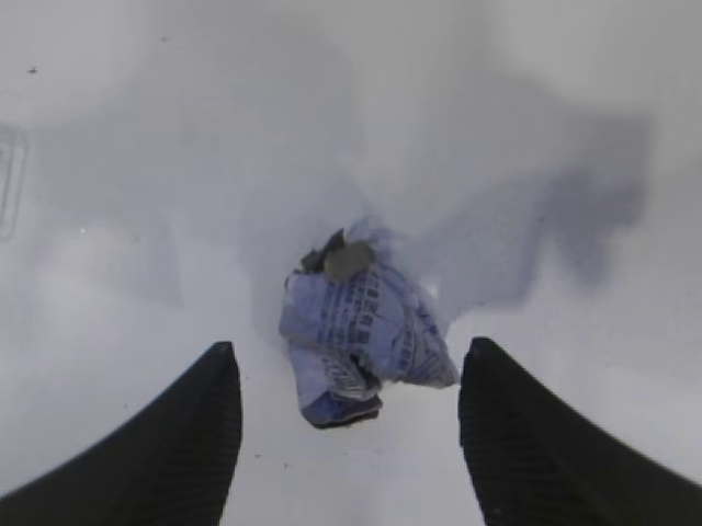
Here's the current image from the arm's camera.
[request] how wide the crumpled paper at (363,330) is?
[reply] I'd put it at 0.041 m.
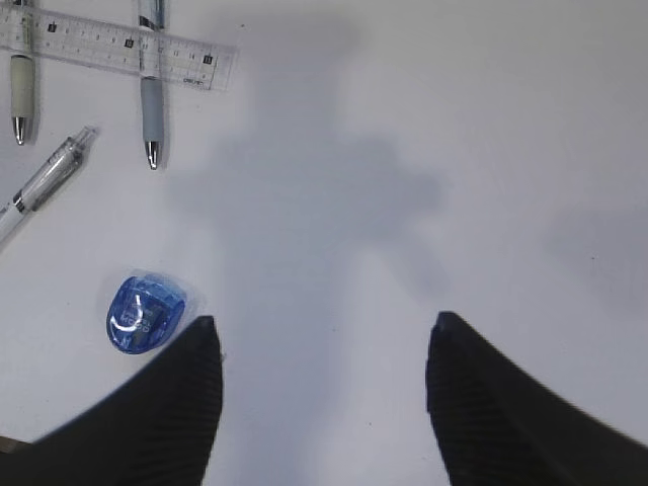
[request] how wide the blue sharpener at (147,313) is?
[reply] I'd put it at 0.039 m.
